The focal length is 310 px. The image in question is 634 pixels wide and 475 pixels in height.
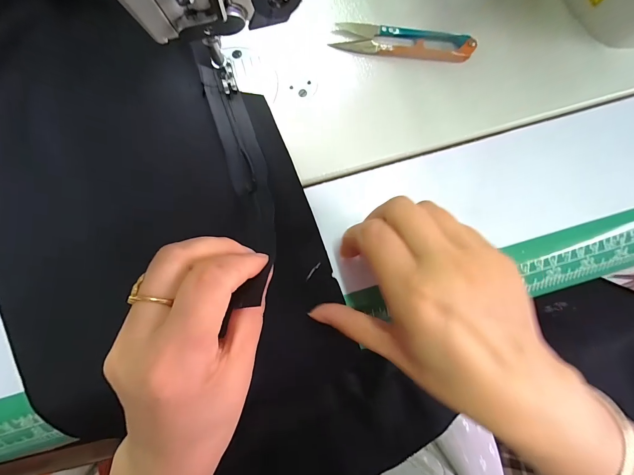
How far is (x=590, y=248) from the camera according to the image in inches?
8.35

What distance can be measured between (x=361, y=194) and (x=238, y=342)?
124 mm

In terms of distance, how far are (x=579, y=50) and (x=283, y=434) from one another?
406mm

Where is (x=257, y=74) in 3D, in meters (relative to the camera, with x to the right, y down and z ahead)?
(-0.044, -0.120, 0.227)

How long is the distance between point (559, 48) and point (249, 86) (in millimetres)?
231

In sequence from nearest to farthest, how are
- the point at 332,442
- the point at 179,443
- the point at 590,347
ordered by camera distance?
the point at 179,443 < the point at 332,442 < the point at 590,347

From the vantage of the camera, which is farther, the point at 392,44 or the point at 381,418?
the point at 381,418

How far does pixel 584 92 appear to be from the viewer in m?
0.224

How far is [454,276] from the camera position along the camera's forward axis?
0.482 ft

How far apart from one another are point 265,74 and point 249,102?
0.026 meters

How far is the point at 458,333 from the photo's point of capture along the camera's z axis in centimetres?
14.3

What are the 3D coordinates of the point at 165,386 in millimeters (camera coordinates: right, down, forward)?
(-59, 58, 119)

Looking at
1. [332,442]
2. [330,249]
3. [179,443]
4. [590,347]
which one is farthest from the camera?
[590,347]

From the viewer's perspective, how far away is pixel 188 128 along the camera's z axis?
8.47 inches

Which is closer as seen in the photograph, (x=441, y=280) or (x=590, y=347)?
(x=441, y=280)

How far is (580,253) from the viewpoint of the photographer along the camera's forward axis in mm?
212

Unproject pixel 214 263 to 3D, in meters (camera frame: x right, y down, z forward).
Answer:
(-0.046, 0.012, 0.137)

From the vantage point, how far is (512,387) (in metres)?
0.144

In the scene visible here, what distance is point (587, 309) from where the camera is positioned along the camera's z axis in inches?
19.13

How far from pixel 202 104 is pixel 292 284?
0.462 feet

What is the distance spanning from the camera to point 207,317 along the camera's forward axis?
12.8 centimetres

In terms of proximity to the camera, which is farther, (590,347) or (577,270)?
(590,347)

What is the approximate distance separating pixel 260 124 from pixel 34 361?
21.5 cm
